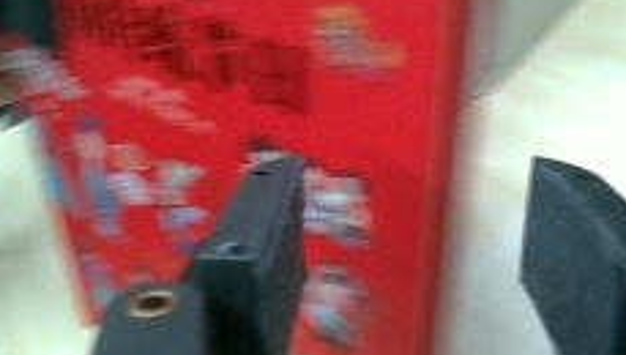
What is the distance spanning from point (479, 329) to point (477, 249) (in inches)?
1.60

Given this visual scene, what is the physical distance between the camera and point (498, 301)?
0.242m

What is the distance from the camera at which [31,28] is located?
179 millimetres

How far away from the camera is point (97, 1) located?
0.547ft

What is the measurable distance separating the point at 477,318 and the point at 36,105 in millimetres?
186

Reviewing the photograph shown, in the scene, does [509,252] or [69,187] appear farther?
[509,252]

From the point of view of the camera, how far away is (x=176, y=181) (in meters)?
0.176

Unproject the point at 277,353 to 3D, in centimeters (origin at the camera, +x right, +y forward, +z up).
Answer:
(-0.4, 7.9, -2.3)

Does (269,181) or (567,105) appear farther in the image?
(567,105)

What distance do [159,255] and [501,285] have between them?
140 mm

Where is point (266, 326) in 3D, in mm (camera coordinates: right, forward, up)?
(-5, 74, -18)

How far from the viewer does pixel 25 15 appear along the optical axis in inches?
6.94

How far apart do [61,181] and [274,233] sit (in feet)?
0.567

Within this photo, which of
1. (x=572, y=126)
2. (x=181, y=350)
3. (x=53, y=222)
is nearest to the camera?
(x=181, y=350)

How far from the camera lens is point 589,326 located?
0.249ft

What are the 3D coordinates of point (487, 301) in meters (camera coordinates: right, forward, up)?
(0.073, 0.244, -0.052)

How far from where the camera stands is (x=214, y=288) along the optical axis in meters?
0.073

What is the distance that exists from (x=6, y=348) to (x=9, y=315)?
2.4 centimetres

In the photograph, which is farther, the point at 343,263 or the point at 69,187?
the point at 69,187

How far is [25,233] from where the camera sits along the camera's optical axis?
0.394 meters

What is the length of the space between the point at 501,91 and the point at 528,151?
0.179 ft

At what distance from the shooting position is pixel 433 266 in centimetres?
12.3

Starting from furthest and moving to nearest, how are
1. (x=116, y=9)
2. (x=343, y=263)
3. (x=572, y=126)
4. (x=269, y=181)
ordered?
(x=572, y=126) > (x=116, y=9) > (x=343, y=263) > (x=269, y=181)
